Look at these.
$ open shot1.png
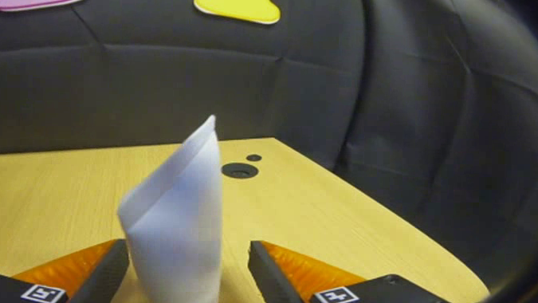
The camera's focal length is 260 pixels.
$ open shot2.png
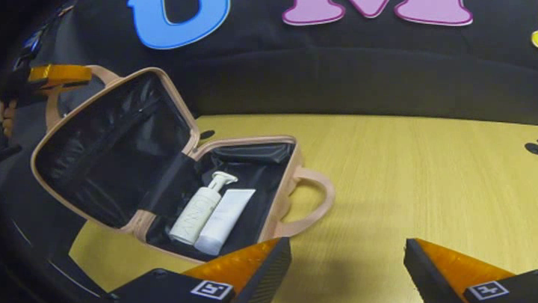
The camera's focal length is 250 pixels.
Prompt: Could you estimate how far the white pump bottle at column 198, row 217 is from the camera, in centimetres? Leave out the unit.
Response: 40.1

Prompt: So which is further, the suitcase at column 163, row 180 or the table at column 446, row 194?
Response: suitcase

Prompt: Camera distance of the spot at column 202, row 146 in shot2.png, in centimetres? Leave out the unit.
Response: 51.8

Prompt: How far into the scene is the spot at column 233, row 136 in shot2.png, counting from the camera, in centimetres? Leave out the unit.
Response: 65.6

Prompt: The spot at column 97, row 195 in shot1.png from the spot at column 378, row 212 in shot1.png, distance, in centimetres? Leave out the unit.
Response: 36.4

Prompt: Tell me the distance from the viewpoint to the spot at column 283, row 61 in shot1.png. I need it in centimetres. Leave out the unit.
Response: 46.3

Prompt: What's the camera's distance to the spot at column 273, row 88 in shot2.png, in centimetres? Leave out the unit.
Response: 58.6

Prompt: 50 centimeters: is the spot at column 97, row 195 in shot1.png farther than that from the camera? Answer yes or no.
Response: no

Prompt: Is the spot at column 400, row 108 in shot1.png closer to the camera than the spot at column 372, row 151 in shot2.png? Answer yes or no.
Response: no

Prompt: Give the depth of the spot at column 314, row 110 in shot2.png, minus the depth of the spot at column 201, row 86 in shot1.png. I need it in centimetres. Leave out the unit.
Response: 20.7

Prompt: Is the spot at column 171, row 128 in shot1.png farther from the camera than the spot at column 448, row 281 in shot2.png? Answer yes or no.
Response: yes

